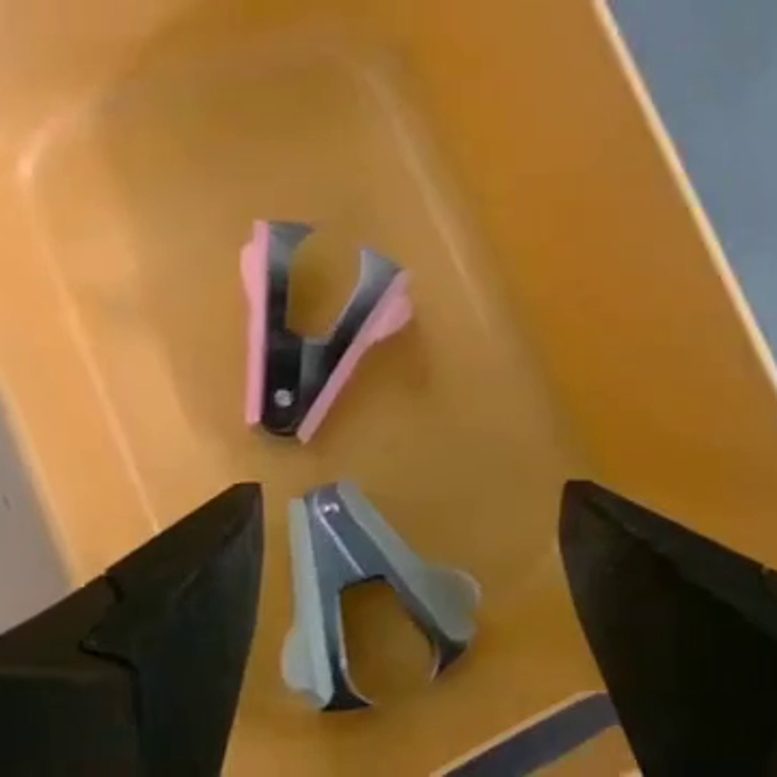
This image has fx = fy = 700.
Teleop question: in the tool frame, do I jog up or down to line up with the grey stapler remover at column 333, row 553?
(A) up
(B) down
B
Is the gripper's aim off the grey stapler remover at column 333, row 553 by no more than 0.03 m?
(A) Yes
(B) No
B
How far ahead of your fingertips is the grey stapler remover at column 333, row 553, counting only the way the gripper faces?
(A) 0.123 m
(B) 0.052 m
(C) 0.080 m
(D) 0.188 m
B
